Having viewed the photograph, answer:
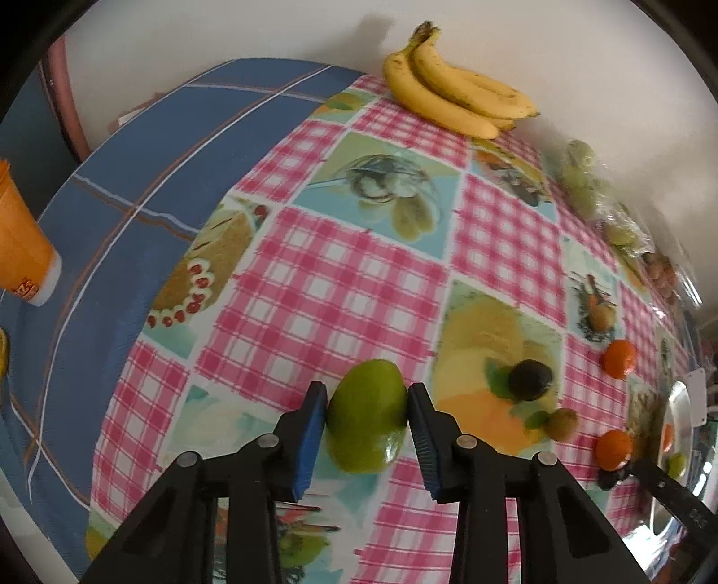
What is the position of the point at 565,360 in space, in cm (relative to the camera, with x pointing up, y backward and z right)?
(-3.6, -17.9, 16.5)

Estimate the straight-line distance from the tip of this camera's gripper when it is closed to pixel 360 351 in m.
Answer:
0.027

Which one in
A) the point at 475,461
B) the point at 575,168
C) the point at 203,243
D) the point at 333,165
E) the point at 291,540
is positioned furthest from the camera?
the point at 575,168

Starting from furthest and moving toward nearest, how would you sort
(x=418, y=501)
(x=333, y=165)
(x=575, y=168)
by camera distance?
1. (x=575, y=168)
2. (x=333, y=165)
3. (x=418, y=501)

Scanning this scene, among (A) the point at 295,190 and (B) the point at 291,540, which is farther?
(A) the point at 295,190

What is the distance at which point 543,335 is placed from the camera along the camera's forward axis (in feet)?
0.598

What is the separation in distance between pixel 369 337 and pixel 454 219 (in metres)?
0.124

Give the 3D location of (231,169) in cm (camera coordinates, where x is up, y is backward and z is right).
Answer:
(12.2, -18.6, -11.0)

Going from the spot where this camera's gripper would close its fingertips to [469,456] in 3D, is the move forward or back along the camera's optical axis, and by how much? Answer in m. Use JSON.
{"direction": "back", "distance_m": 0.064}

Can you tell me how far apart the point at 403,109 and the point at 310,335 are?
304 millimetres

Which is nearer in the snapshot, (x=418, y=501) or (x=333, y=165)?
(x=418, y=501)

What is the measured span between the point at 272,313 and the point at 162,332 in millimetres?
72

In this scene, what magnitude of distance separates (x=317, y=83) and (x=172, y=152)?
213 mm

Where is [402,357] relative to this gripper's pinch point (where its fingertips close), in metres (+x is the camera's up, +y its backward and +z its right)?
(0.011, -0.026, 0.022)

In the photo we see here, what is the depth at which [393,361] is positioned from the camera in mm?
155

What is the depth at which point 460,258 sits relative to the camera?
0.623 feet

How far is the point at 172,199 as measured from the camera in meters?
0.167

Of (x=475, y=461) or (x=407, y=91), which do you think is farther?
(x=407, y=91)

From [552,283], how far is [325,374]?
208 mm

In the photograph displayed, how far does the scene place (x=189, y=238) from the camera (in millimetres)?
158

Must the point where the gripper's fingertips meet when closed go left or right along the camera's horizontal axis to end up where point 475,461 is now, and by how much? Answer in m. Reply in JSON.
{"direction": "right", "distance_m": 0.031}

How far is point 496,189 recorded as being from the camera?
23.3cm

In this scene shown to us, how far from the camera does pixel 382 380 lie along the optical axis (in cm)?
11.0

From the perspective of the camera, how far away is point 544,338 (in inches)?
7.14

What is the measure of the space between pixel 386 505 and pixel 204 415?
109mm

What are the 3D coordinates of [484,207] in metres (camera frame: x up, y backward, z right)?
(0.098, -0.218, 0.109)

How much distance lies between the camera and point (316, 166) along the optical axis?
19.9 cm
